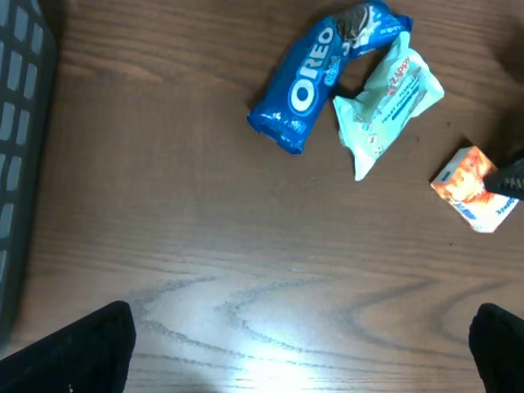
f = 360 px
The snack @ [403, 88] is positioned to the gripper's right.
The left/right displacement of the blue Oreo pack relative to the tool tip is 53 mm right.
The depth at the snack @ [403, 88] is 320 mm.
The approach depth from the fingertips to the blue Oreo pack is about 281 mm.
